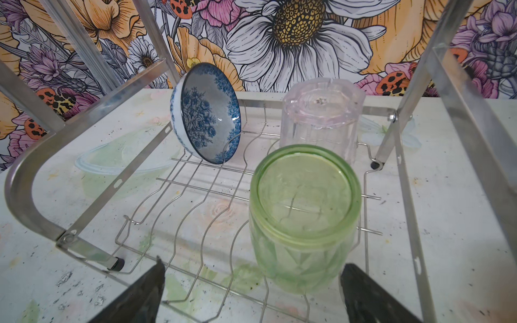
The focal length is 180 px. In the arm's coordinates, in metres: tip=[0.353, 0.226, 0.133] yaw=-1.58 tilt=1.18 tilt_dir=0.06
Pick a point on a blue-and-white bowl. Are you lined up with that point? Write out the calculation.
Blue-and-white bowl: pixel (205, 112)
Spot straight below the gripper: (269, 305)
Gap right in the picture: about -0.079 m
Gap up in the picture: about 0.222 m
Picture right, in the arm's axes = (cos(yaw), sin(yaw)) = (cos(-1.58), sin(-1.58)) = (-0.009, -1.000)
Picture up, in the arm's axes = (-sin(yaw), cos(yaw)) = (1.000, -0.009)
Move = gap right * picture right + gap up * picture up = -0.079 * (-0.009, -1.000) + 0.222 * (1.000, -0.009) = (0.223, 0.077) m
Target = tip + move = (0.353, 0.226) + (0.223, 0.077) = (0.576, 0.303) m
Distance to move = sqrt(0.223^2 + 0.077^2) = 0.236 m
Lined up (within 0.02 m)? 0.236 >= 0.02, so no
